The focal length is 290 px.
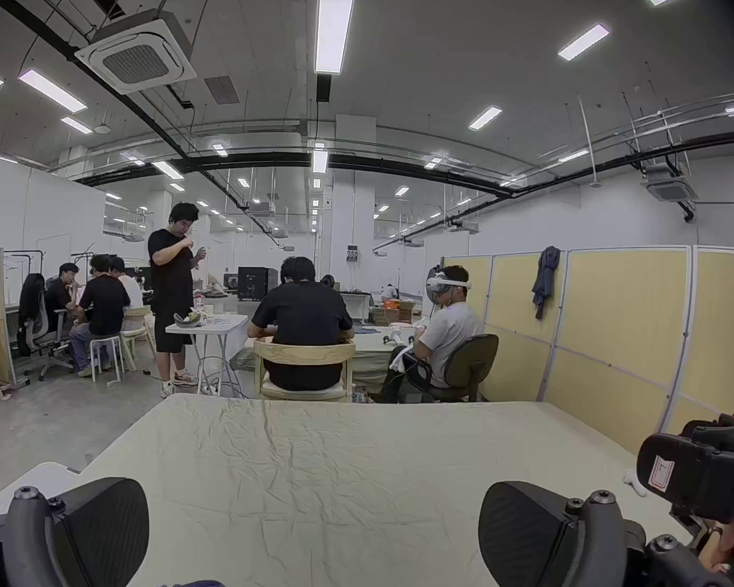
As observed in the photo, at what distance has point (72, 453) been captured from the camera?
3.026 ft

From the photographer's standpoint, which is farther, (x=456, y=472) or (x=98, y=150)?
(x=98, y=150)

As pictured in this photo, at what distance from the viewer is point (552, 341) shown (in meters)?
1.869

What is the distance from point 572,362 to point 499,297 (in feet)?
3.441

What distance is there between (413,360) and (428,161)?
6298 millimetres

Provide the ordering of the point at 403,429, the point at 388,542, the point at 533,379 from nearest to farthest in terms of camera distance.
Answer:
1. the point at 388,542
2. the point at 403,429
3. the point at 533,379

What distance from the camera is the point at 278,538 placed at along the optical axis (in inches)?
18.24

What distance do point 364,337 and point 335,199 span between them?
5.056m

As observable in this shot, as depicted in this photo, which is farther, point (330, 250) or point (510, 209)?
point (510, 209)

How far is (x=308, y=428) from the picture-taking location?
999 mm

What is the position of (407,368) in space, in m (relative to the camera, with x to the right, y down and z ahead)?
(0.300, 0.530, 2.056)

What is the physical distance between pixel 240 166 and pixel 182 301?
16.882 ft

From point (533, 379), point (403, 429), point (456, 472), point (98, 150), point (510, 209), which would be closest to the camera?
point (456, 472)

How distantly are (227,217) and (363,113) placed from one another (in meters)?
4.680

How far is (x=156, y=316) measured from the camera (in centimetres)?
187.4

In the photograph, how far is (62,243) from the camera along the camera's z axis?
3.043m

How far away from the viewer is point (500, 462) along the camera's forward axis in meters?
0.838

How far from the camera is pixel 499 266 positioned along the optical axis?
2.669 m

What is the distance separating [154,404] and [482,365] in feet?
8.134

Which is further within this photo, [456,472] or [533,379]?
[533,379]

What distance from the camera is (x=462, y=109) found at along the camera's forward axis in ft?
19.641

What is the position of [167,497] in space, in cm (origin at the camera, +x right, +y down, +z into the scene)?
(-48.5, 50.4, 49.2)

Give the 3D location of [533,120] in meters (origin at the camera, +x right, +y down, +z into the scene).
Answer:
(4.026, -4.124, 5.620)
